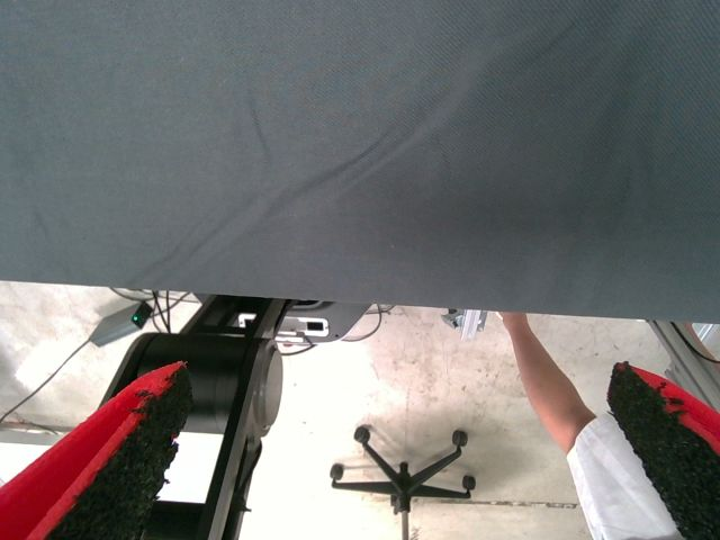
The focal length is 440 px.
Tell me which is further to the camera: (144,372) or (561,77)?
(144,372)

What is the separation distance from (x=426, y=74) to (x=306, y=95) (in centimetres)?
4.7

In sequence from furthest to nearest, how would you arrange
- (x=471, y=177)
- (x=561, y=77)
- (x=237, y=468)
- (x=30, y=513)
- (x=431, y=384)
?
(x=431, y=384) > (x=237, y=468) > (x=471, y=177) > (x=561, y=77) > (x=30, y=513)

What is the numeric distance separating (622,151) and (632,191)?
22mm

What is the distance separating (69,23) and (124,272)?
11.6 cm

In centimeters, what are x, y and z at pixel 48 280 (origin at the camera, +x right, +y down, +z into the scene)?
(-17.1, 0.1, 23.3)

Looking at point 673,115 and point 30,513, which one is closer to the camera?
point 30,513

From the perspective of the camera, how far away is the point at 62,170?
7.68 inches

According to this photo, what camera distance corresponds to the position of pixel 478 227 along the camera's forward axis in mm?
204

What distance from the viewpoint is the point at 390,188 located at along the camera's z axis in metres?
0.19

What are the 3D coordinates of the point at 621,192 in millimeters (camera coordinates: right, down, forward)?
(115, -38, 191)

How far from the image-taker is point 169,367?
0.09 metres

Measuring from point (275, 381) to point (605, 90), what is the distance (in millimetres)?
511

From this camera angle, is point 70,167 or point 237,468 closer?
point 70,167

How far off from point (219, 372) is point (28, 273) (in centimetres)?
28.6

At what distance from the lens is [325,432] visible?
5.810 feet

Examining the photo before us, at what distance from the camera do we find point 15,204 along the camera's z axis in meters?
0.21

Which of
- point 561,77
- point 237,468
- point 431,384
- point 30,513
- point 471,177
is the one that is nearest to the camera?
point 30,513

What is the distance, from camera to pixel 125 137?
185 millimetres

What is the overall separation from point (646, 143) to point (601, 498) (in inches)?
33.90

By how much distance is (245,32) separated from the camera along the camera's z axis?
0.521 feet

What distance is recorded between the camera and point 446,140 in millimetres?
179

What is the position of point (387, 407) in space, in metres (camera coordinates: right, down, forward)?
(0.094, 0.495, 1.658)
